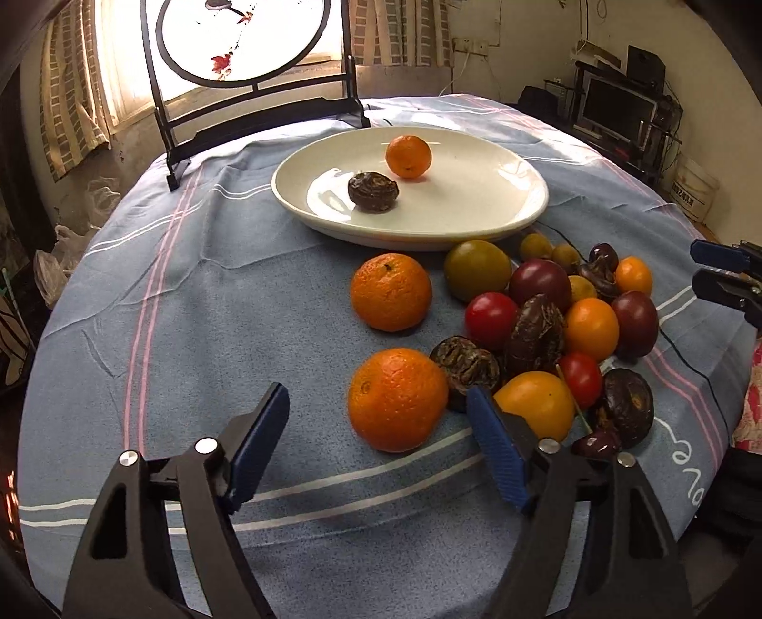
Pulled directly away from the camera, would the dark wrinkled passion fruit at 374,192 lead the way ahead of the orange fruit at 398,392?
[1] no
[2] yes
2
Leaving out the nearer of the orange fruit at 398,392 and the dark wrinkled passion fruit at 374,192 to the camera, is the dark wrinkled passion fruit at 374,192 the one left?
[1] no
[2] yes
2
